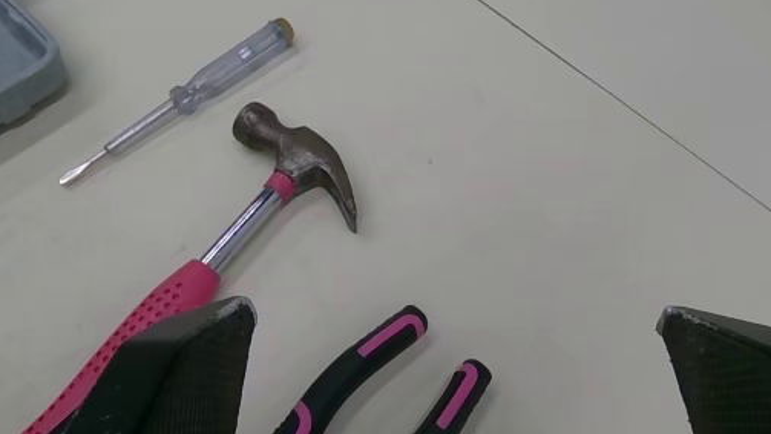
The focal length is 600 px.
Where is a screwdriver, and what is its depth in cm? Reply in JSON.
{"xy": [273, 37], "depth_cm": 29.6}
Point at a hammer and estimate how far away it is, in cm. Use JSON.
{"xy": [308, 163], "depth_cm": 25.9}
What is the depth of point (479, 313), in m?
0.254
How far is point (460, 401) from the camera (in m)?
0.223
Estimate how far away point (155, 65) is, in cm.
29.6
